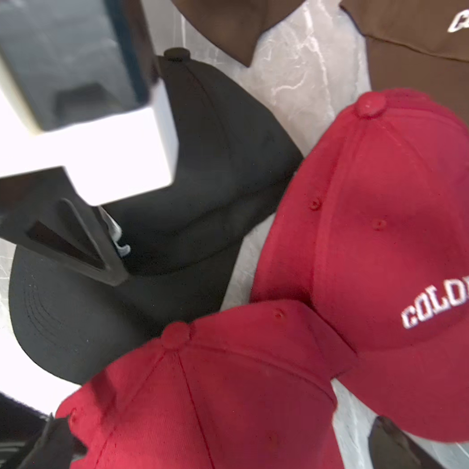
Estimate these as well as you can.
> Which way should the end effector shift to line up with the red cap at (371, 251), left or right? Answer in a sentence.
In the photo, the red cap at (371, 251) is found to the right of the gripper.
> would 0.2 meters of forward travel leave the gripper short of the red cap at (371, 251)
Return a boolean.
false
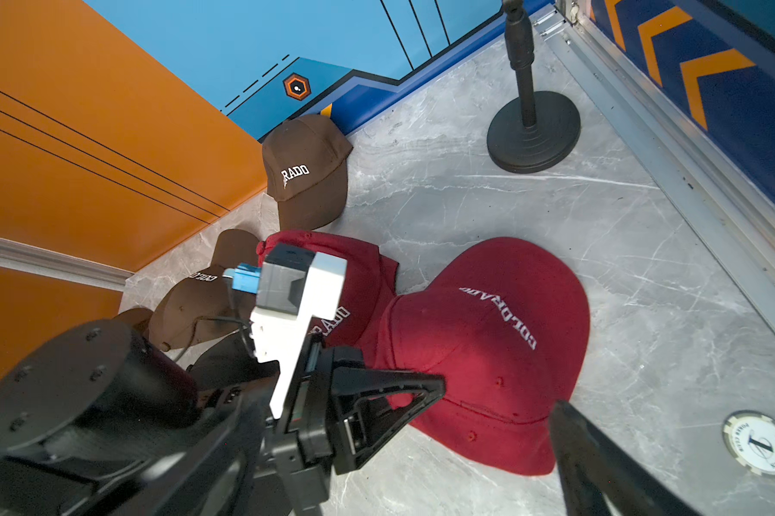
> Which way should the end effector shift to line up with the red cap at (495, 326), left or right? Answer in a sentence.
In the photo, the red cap at (495, 326) is found to the right of the gripper.
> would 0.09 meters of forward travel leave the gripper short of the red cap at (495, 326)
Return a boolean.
true
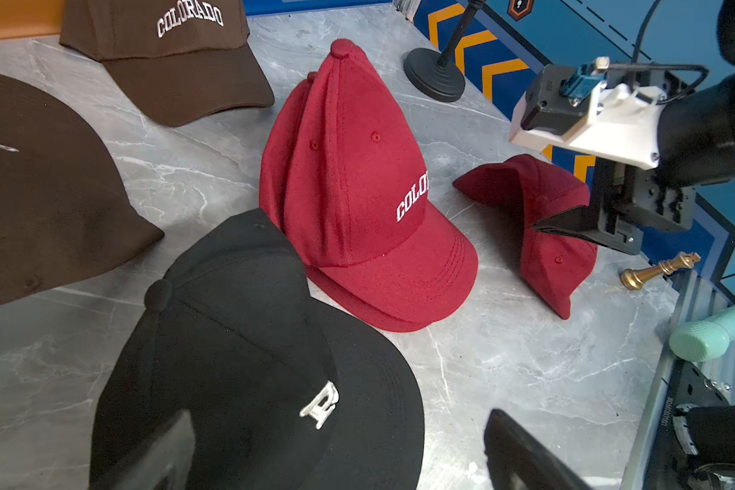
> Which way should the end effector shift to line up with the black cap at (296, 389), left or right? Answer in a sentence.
In the photo, the black cap at (296, 389) is found to the left of the gripper.
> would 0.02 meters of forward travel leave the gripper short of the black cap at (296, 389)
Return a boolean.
true
